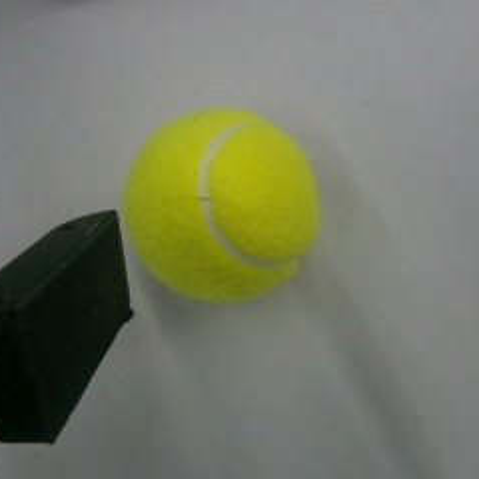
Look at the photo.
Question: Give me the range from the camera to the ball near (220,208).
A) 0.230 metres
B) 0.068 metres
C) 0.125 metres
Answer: C

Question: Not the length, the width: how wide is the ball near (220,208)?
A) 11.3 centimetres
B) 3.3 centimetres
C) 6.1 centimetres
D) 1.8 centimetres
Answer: C

